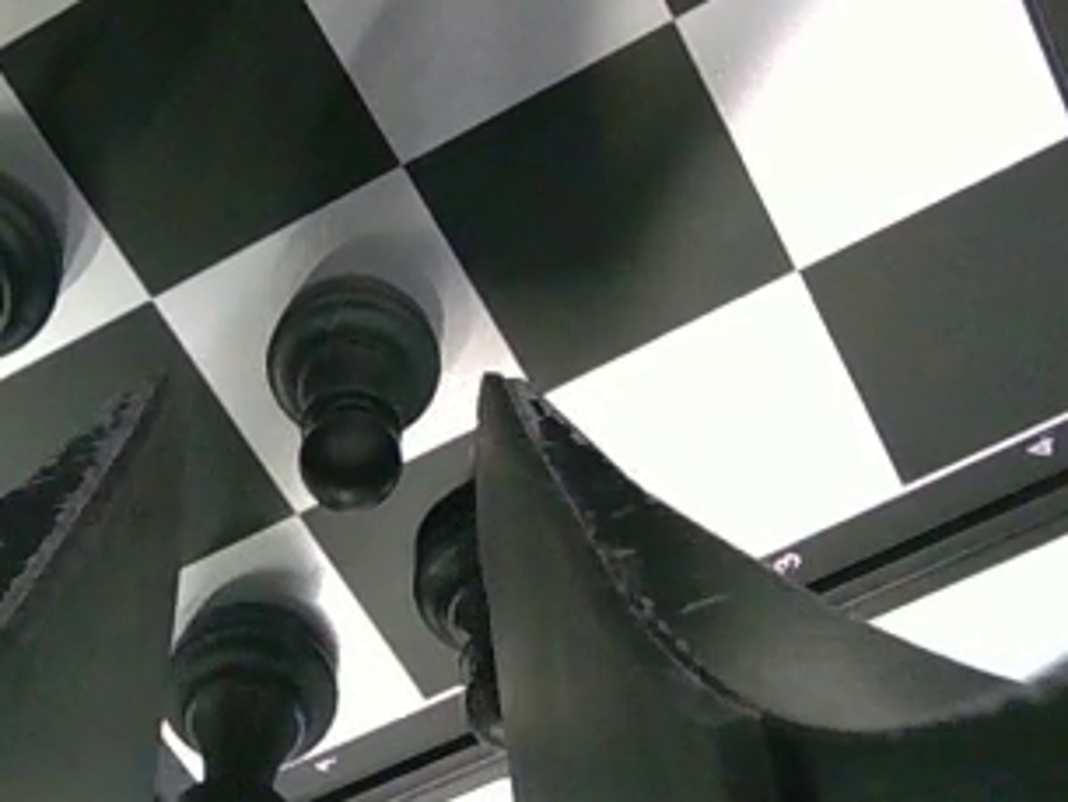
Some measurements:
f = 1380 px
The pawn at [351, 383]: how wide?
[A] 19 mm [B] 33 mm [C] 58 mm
[A]

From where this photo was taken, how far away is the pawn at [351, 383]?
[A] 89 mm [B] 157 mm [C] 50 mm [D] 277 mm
[B]

